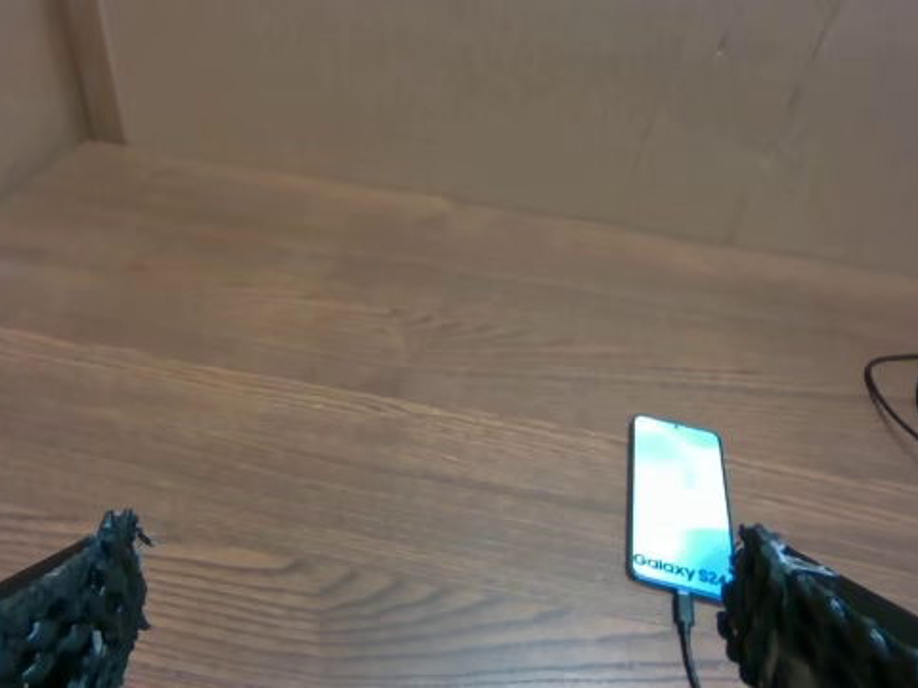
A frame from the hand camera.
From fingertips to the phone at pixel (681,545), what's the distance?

410 mm.

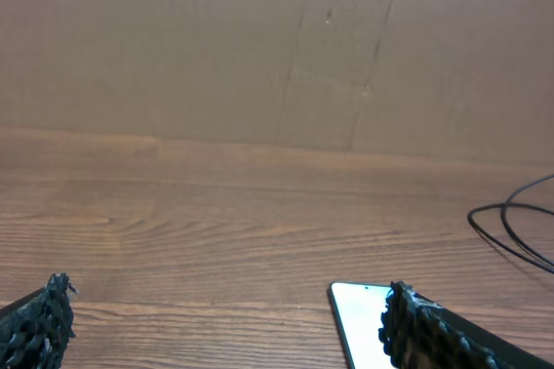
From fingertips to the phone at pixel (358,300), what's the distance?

261 mm.

